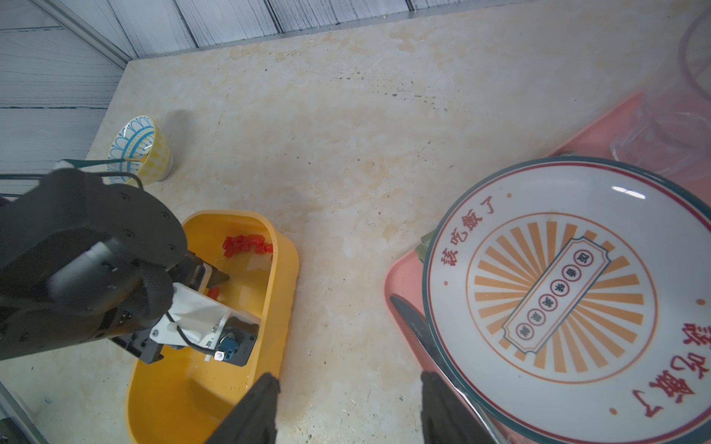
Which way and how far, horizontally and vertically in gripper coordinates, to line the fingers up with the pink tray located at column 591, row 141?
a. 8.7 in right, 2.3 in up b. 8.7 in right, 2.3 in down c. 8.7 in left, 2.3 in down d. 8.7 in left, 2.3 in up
a. 8.7 in right, 2.3 in up
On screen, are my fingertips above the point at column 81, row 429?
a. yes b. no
a. yes
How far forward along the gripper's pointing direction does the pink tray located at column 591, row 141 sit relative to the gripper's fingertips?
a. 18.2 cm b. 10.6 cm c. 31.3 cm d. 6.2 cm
a. 18.2 cm
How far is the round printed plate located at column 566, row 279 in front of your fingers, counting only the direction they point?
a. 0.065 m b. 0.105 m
b. 0.105 m
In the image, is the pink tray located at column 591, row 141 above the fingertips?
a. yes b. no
a. yes
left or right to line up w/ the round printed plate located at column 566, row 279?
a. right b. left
a. right
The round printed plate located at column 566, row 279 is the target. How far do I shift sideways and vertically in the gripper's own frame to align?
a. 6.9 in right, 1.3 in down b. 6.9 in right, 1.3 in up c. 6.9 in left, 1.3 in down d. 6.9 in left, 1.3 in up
a. 6.9 in right, 1.3 in down
